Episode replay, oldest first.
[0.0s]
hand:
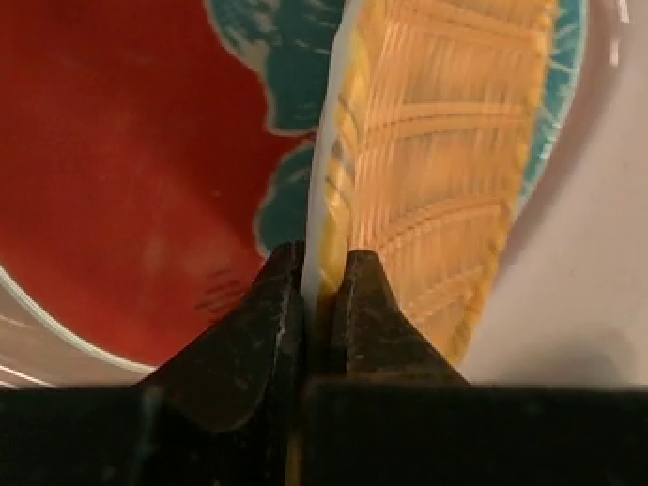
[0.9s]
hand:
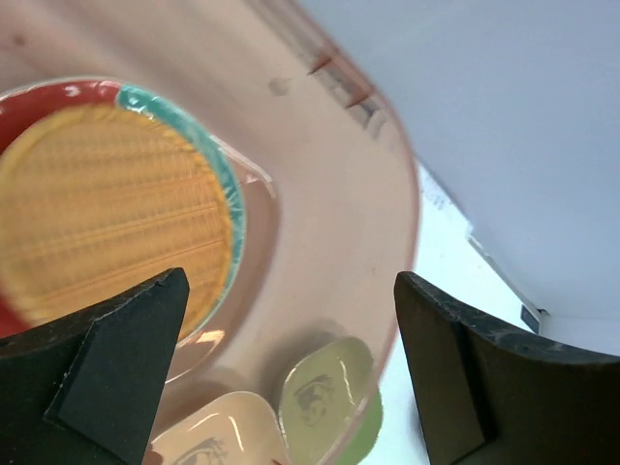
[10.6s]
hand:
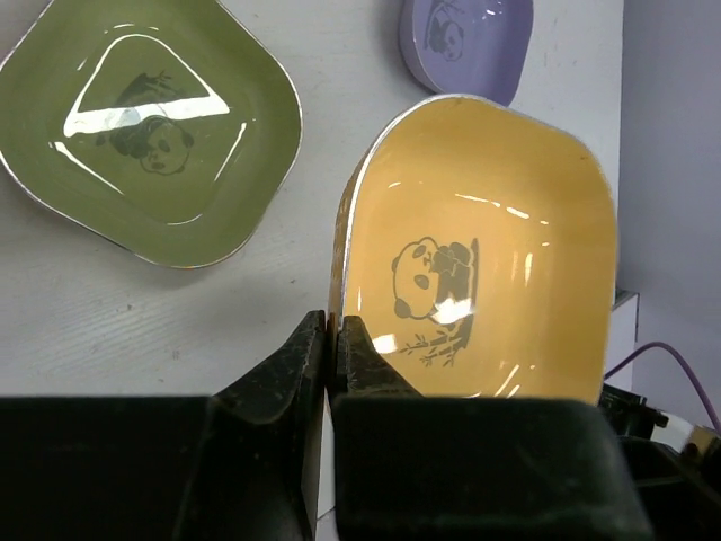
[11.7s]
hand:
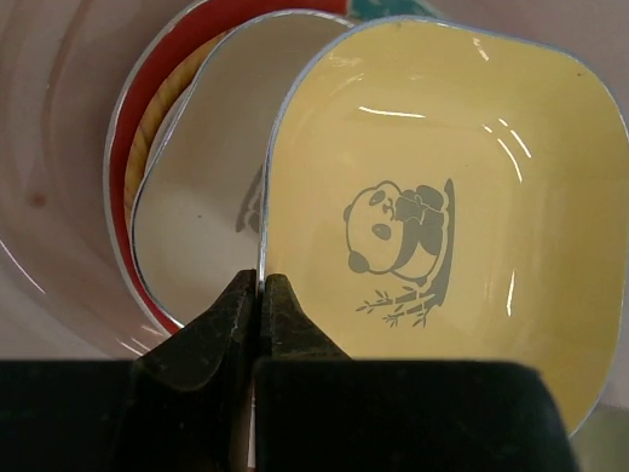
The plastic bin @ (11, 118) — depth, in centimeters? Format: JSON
{"estimate_cm": 22.6}
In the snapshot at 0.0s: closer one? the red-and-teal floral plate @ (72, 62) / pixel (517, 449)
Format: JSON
{"estimate": "pixel (517, 449)"}
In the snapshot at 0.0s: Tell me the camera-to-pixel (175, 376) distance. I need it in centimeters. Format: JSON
{"estimate_cm": 8.5}
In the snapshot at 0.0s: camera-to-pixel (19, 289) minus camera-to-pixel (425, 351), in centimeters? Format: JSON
{"estimate_cm": 9.5}
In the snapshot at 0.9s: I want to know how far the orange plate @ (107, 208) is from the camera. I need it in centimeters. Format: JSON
{"estimate_cm": 27.7}
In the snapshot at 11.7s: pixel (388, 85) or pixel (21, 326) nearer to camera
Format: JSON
{"estimate": "pixel (388, 85)"}
